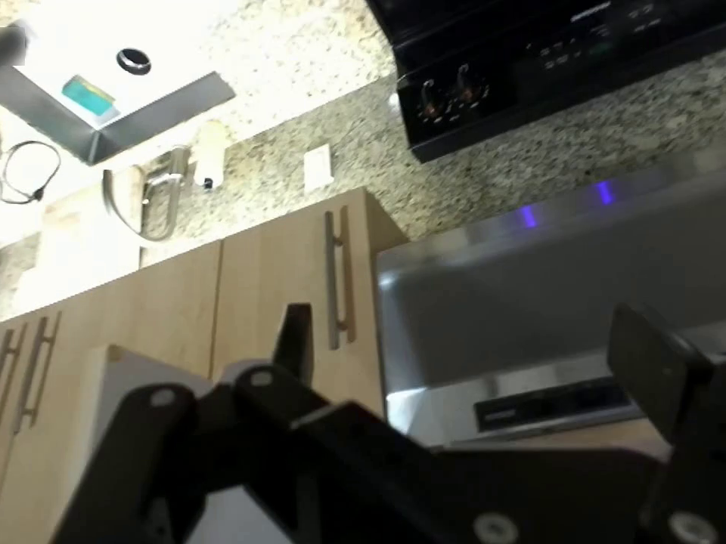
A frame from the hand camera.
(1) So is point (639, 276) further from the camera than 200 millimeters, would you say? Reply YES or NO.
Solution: YES
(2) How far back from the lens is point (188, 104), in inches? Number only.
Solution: 55
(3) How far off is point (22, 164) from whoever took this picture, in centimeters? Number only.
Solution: 152
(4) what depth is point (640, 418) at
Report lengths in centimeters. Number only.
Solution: 50
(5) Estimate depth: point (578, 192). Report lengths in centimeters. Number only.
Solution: 47
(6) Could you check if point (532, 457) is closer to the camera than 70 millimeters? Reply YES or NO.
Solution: NO
